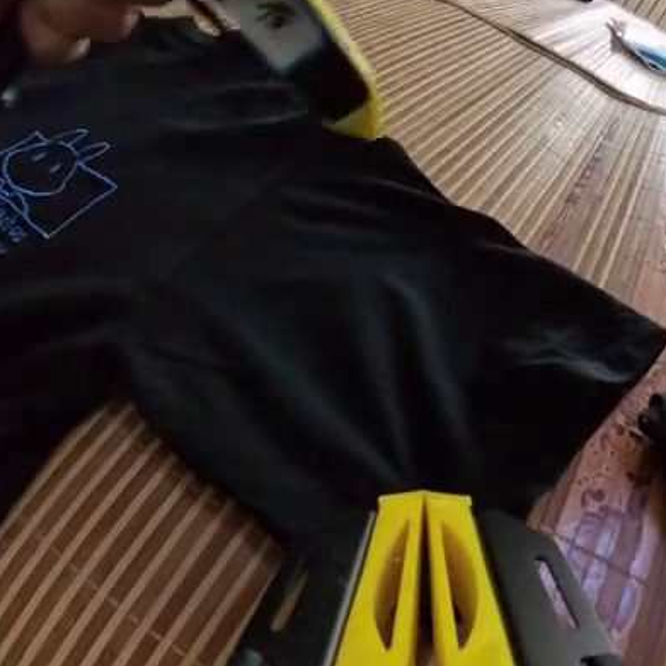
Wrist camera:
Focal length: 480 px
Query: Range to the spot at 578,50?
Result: Depth: 716 mm.
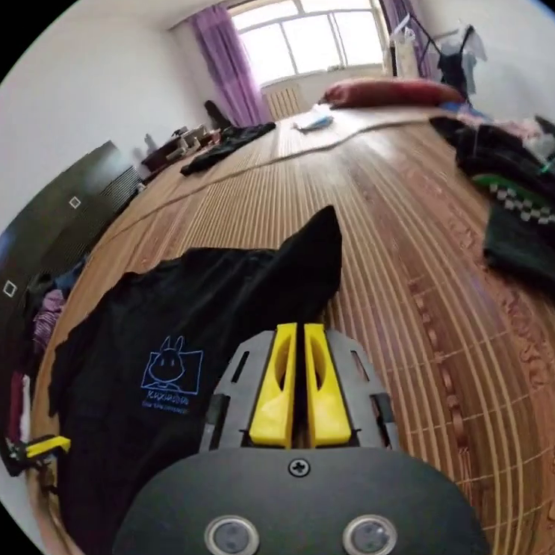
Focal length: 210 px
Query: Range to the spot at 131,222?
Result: Depth: 953 mm.
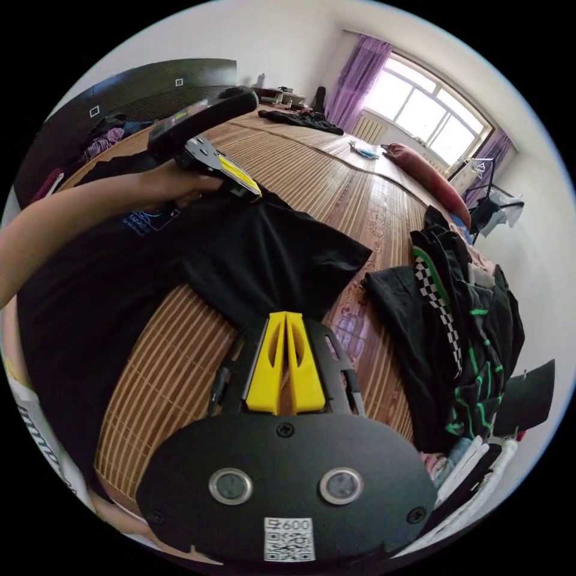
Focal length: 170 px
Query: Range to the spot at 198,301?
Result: Depth: 229 mm.
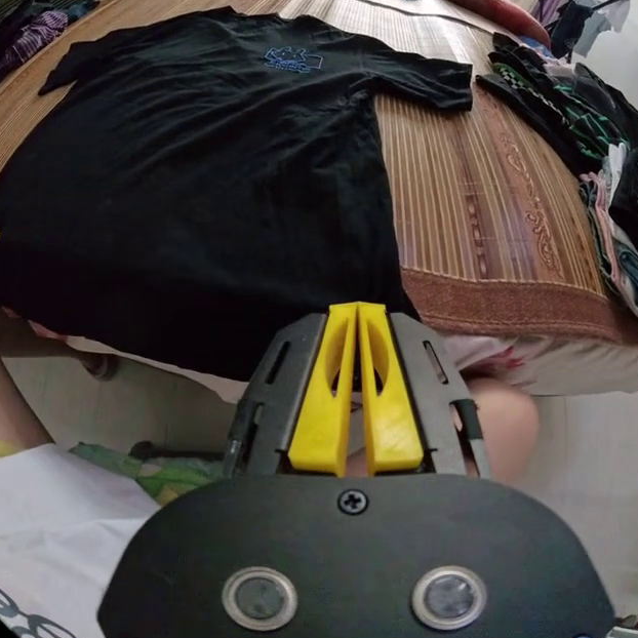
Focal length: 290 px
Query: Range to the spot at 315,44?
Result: Depth: 501 mm.
